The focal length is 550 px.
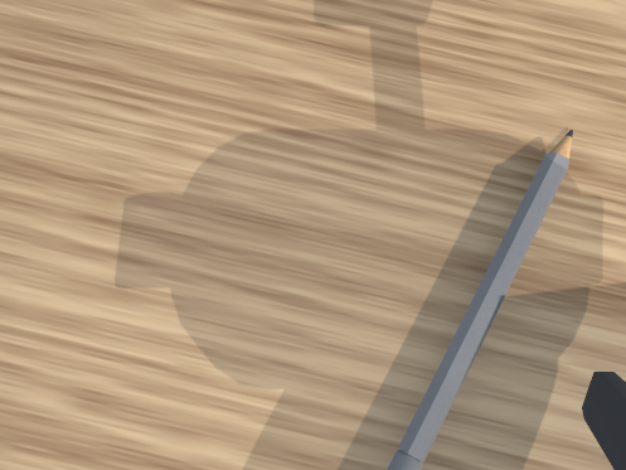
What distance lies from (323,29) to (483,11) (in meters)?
0.058

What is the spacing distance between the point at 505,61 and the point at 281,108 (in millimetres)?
80

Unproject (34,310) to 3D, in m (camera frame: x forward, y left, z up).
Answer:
(0.167, 0.086, -0.023)

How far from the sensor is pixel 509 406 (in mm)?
170

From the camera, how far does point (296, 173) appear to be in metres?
0.183

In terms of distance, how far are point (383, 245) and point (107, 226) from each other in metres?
0.089

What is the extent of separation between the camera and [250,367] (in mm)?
168

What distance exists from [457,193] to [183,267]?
9.3 cm

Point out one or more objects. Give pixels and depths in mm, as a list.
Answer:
- pencil (475, 324): 167 mm

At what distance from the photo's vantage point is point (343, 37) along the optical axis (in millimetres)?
195

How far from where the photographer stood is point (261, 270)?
0.175 metres

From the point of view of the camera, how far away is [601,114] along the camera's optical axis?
19.5cm

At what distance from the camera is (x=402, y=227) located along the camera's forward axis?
7.12 inches

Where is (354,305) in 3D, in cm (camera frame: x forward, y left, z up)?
(17.4, -1.3, -2.2)

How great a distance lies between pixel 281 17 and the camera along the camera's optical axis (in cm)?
19.5
